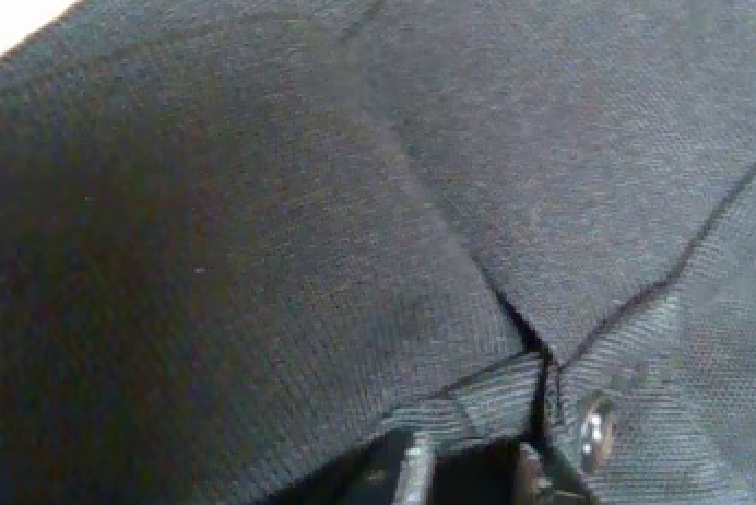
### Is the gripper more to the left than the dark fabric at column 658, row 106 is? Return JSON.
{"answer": true}

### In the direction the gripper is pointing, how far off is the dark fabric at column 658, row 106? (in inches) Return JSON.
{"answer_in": 1.9}

